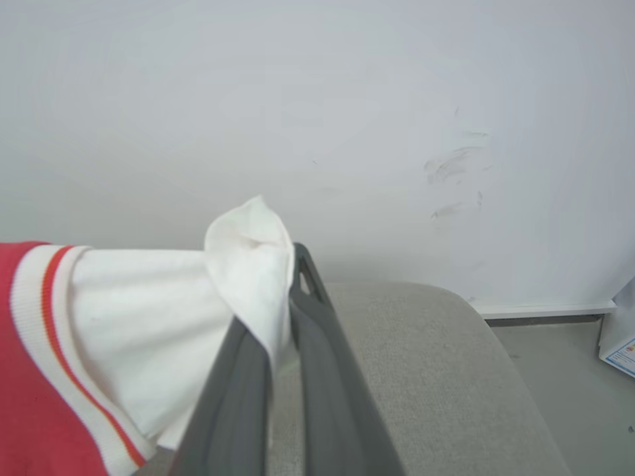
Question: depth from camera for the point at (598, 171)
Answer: 558 mm

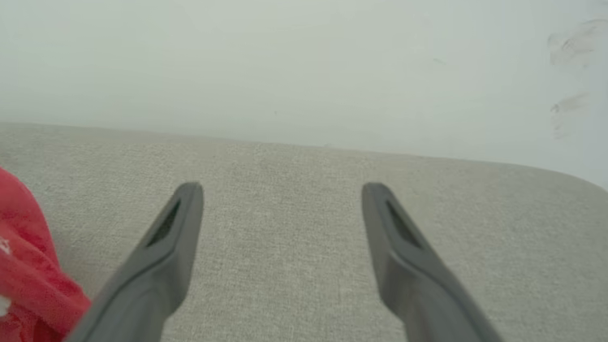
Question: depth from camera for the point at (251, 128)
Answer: 657 mm

